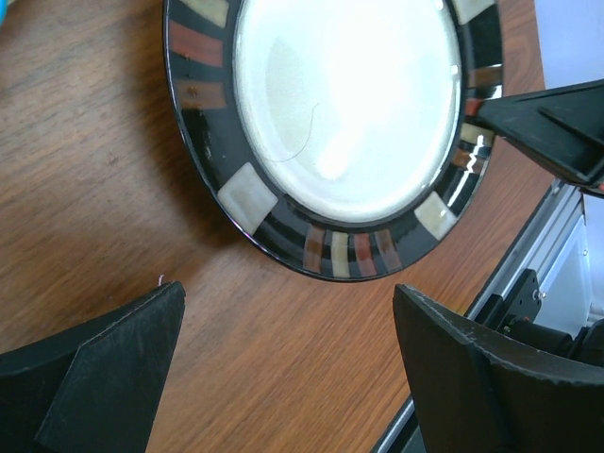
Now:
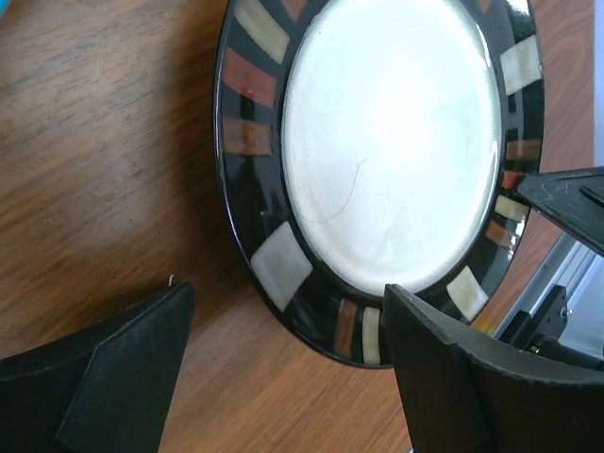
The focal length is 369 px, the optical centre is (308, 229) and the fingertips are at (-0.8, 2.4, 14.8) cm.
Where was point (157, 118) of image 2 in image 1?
[128, 115]
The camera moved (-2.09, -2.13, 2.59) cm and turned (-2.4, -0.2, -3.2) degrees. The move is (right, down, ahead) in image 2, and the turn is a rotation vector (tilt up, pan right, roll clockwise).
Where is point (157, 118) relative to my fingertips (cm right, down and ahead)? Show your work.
Match in image 1: (128, 115)
Lens distortion: small
Without the rotation = (128, 115) rotated by (2.4, 0.2, 3.2) degrees = (134, 88)
Parallax in y = 88 − 118 = -30 px
Pixels from centre = 88 − 229 = -141 px
Depth = (focal length × move down − pixels from centre × move ahead) / parallax = (369 × (-2.13) − (-141) × 2.59) / (-30) = (-785.97 − (-365.19)) / (-30) = -420.78 / (-30) = 14.0 cm
Right of the camera = (x − centre x) × depth / focal length = (157 − 308) × 14.0 / 369 = -5.7 cm
Down from the camera = (y − centre y) × depth / focal length = (118 − 229) × 14.0 / 369 = -4.2 cm
From the fingertips = (right, down, depth) − fingertips = (-5.7, -4.2, 14.0) − (-0.8, 2.4, 14.8) = (-4.9, -6.6, -0.8) cm
Would closing now pinch that exact spot? no
